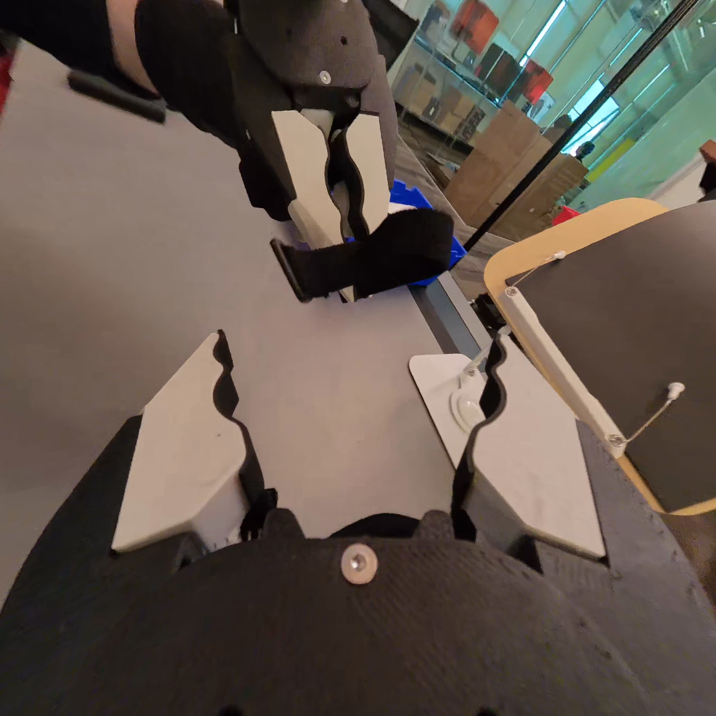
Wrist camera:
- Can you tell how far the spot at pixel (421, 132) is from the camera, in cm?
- Around 458 cm
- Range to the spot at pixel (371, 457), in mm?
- Around 356 mm
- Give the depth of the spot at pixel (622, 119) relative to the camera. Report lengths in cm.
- Around 377 cm
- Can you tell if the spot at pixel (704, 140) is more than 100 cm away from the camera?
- Yes
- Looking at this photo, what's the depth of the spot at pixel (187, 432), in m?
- Around 0.08 m
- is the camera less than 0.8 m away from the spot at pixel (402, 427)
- Yes
